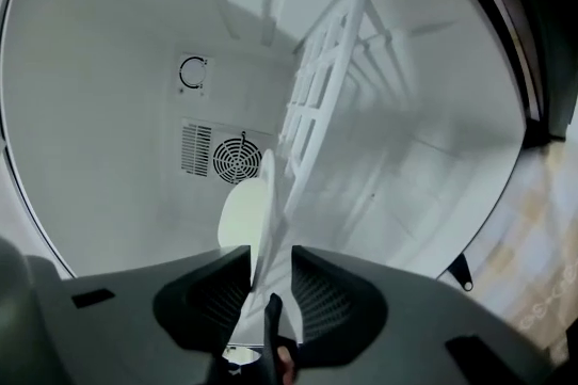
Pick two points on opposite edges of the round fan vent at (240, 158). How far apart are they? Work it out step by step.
Physical size ≈ 8.1 cm
Opposite edges: (215, 170), (259, 150)
Size in the image = sqrt((259 - 215)^2 + (170 - 150)^2) = 48 px
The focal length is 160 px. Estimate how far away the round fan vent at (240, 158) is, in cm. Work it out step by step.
Distance = focal length * physical size / size in the image = 160 * 8.1 / 48 = 27.0 cm
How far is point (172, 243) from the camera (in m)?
0.277
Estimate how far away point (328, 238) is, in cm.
34.9
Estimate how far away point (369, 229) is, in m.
0.269
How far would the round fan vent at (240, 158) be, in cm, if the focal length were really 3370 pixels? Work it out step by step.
Distance = focal length * physical size / size in the image = 3370 * 8.1 / 48 = 568.7 cm
